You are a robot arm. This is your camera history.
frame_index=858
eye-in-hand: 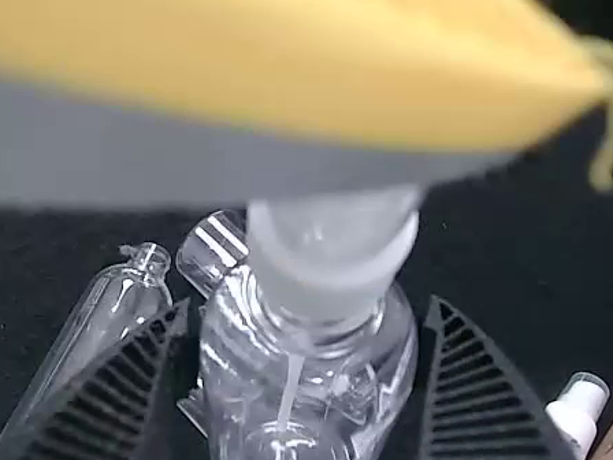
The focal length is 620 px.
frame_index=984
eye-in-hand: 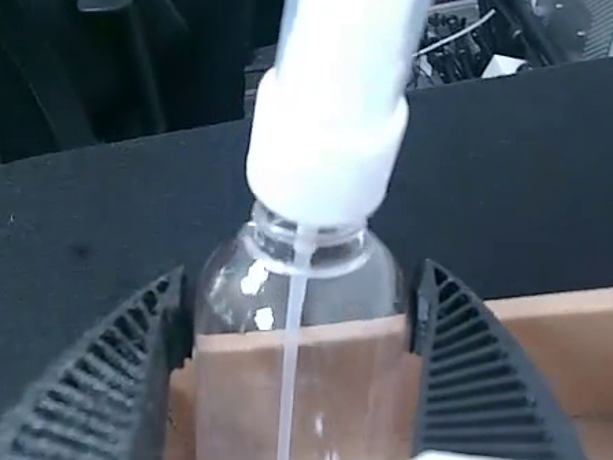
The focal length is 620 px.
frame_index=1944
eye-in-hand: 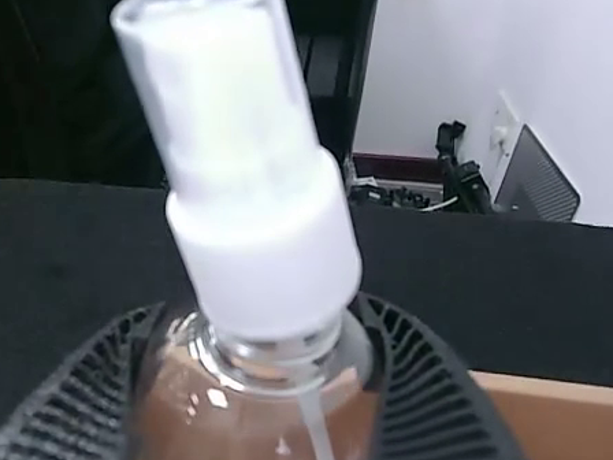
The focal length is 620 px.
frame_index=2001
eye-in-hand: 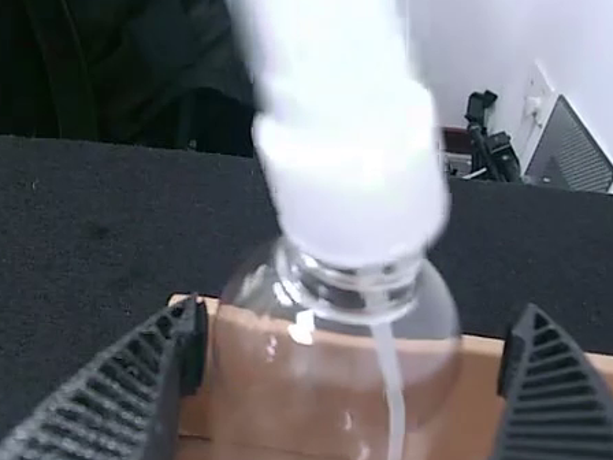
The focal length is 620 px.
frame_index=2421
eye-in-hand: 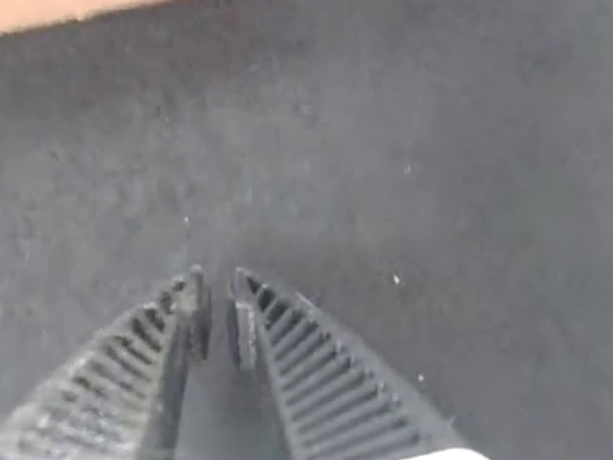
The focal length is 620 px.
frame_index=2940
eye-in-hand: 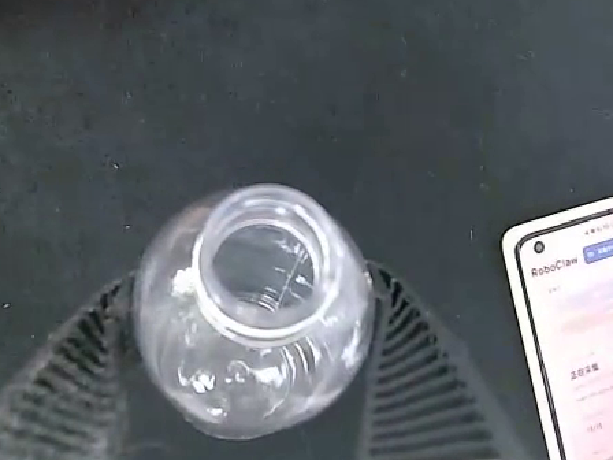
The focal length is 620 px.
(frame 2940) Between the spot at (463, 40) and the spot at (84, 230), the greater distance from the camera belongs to the spot at (463, 40).
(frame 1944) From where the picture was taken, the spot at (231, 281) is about 9 centimetres away.
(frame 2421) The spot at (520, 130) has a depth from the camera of 16 centimetres.
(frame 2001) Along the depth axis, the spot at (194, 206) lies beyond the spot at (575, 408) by 14 centimetres.
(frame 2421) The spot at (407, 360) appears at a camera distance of 14 centimetres.
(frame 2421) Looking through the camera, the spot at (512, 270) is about 15 centimetres away.
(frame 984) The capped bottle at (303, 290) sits 11 centimetres from the camera.
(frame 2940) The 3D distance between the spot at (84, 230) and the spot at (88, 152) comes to 3 centimetres.
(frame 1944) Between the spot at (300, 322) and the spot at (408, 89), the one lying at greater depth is the spot at (408, 89).
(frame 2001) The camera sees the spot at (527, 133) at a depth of 139 centimetres.
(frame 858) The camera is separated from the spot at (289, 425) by 12 centimetres.
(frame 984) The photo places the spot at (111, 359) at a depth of 10 centimetres.
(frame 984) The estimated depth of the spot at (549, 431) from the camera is 9 centimetres.
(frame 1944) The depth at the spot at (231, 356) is 10 centimetres.
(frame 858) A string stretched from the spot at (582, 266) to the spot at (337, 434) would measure 27 centimetres.
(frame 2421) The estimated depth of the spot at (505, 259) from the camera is 15 centimetres.
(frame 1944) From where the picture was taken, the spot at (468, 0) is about 131 centimetres away.
